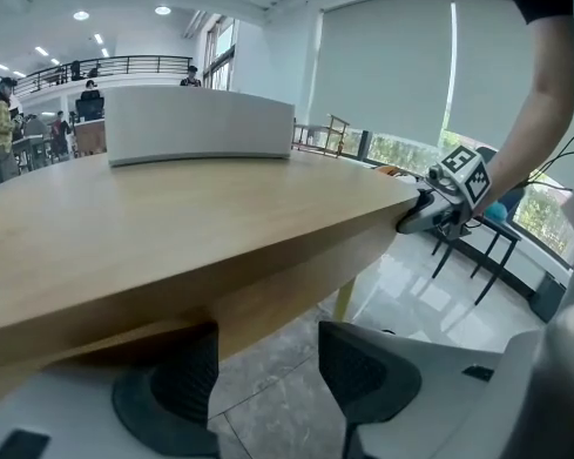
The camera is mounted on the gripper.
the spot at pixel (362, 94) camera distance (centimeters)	182.5
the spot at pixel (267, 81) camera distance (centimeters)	269.5
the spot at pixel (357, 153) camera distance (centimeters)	221.5
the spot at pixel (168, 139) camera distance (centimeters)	16.5
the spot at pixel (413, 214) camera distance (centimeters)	27.7
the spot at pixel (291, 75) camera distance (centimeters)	228.2
